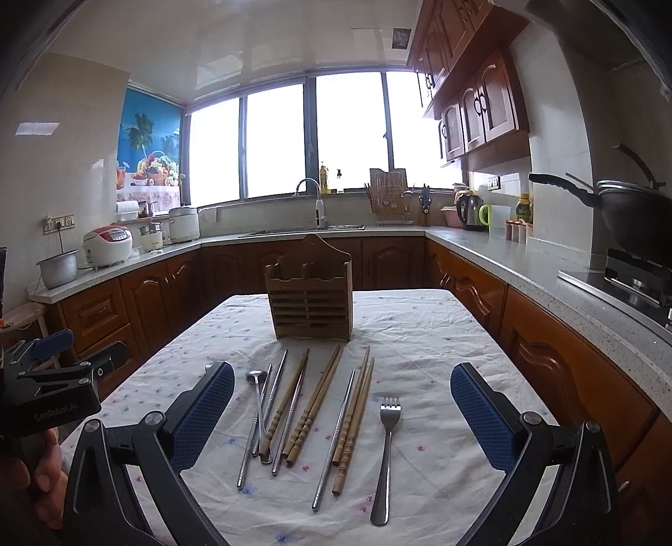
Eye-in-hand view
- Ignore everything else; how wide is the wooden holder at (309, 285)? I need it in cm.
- Maybe 13.0 centimetres.
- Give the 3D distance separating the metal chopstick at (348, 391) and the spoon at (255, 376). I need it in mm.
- Around 117 millimetres, point to point.
